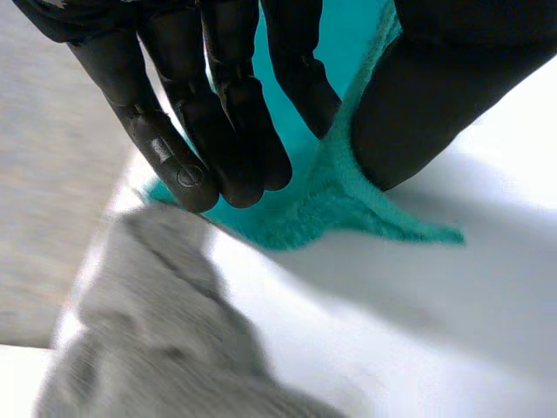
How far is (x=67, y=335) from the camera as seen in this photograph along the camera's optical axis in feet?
1.760

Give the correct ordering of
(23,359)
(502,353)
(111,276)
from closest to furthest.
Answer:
(502,353) < (111,276) < (23,359)

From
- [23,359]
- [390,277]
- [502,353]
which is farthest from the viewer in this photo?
[23,359]

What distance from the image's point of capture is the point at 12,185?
521mm

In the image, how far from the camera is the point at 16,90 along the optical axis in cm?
50.3

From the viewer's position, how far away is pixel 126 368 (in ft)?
0.574

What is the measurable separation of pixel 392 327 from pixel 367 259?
0.036 meters

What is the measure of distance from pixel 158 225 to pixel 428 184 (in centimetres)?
20.1

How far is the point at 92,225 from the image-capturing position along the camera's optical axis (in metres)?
0.600

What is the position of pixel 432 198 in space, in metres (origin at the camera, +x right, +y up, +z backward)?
(0.073, 0.006, -0.163)

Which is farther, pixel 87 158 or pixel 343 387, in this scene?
pixel 87 158

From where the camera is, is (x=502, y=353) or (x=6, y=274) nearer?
(x=502, y=353)

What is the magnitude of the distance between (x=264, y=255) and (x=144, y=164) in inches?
15.13

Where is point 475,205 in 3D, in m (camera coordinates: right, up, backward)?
(0.087, 0.003, -0.150)

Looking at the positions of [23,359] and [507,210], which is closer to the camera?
[507,210]

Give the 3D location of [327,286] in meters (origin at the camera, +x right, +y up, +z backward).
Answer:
(0.026, -0.040, -0.184)

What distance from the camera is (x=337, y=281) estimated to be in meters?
0.181

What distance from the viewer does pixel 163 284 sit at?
205mm

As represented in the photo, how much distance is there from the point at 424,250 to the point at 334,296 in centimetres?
5.1

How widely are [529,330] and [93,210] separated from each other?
63.3 centimetres

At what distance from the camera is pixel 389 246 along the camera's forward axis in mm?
170

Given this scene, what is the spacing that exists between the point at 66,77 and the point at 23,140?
119 millimetres

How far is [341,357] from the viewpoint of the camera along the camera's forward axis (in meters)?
0.162
